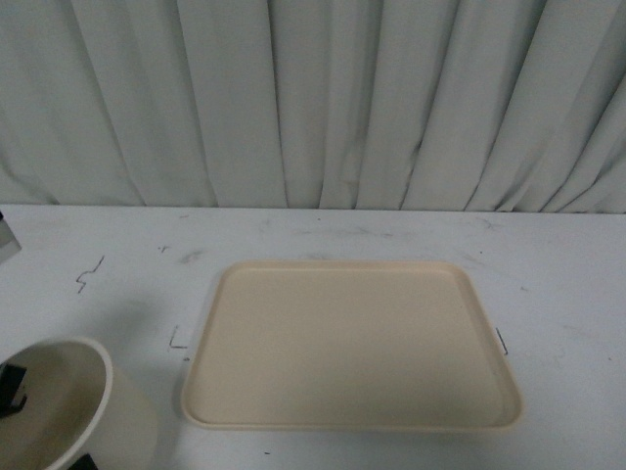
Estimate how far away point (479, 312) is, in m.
0.427
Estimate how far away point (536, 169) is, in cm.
52.4
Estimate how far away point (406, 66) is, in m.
0.438
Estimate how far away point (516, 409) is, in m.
0.339
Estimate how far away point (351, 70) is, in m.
0.463
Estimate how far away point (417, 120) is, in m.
0.494
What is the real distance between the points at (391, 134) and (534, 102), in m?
0.173
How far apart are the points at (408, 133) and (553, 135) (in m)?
0.188
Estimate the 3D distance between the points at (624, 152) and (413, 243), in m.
0.311
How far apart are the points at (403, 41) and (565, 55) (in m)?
0.181
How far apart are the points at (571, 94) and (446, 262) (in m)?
0.259
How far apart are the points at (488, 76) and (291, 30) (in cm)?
25.2
